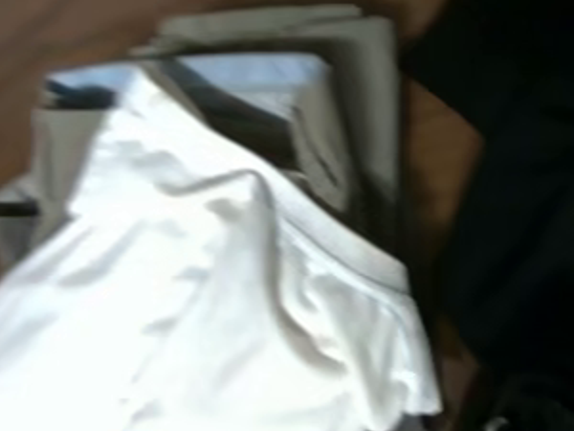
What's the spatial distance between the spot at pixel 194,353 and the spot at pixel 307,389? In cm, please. Roughly 5.9 cm in a straight line.
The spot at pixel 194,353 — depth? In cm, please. The camera is 30.4 cm from the spot at pixel 194,353.
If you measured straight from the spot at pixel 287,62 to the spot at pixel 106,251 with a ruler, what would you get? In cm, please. Roughly 13.5 cm.
